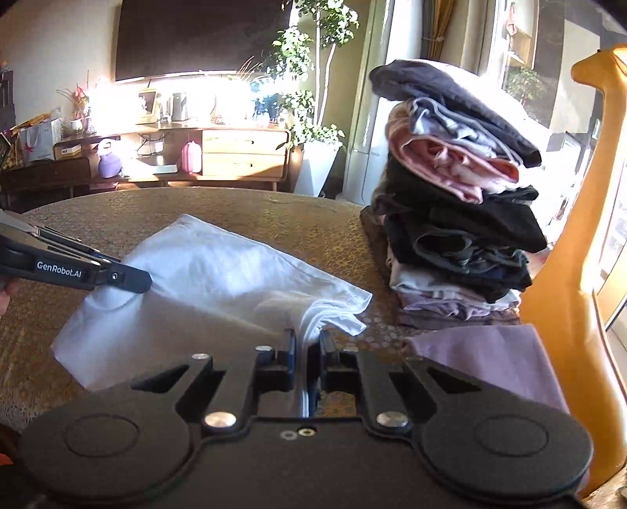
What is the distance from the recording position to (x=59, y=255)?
0.386ft

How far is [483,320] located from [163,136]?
7.327ft

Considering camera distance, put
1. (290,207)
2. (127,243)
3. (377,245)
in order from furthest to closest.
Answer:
(290,207) > (377,245) > (127,243)

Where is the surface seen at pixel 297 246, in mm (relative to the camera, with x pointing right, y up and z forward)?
(-21, 41, 564)

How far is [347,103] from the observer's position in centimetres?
168.3

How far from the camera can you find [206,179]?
1.69m

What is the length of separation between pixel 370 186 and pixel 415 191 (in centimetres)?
153.0

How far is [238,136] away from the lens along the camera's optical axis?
1.58m

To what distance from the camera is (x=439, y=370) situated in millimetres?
79

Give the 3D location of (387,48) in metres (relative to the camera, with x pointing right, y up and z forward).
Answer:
(0.460, 1.266, 1.278)

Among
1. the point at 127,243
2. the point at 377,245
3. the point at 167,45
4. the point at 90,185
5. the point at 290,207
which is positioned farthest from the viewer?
the point at 90,185

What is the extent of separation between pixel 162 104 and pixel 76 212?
61.60 inches

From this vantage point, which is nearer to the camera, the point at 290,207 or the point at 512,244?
the point at 512,244

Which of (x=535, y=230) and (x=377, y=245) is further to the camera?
(x=377, y=245)

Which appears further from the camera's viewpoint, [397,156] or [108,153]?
[108,153]

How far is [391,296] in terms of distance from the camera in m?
0.47

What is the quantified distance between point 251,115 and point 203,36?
0.70 meters

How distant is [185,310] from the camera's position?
0.609ft

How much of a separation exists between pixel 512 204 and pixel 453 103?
184 millimetres

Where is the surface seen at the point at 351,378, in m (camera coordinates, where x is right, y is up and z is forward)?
(0.015, -0.037, 0.092)

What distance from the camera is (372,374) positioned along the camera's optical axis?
0.256ft

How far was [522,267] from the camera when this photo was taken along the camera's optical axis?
1.244ft

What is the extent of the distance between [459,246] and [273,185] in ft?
5.27
